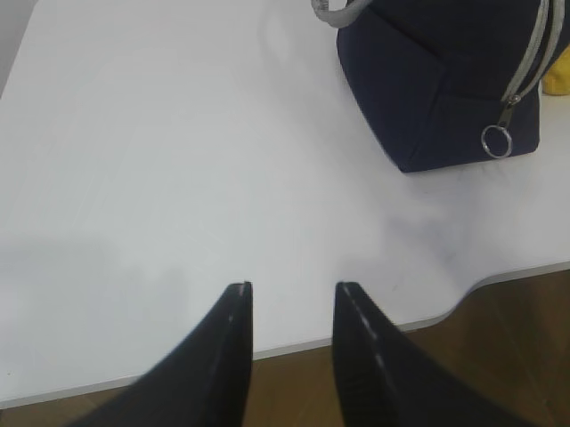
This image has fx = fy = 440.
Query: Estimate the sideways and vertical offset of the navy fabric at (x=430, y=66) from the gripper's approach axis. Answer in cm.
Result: 9.8 centimeters to the right / 5.2 centimeters up
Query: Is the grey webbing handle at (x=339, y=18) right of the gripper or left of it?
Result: right
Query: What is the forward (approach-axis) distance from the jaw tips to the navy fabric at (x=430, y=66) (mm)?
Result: 225 millimeters
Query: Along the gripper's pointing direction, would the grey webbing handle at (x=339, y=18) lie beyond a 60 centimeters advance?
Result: no
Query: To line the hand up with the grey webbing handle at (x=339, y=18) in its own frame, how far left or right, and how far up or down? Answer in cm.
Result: 3.8 centimeters to the right / 8.4 centimeters up
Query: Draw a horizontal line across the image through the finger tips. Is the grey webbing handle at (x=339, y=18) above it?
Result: yes
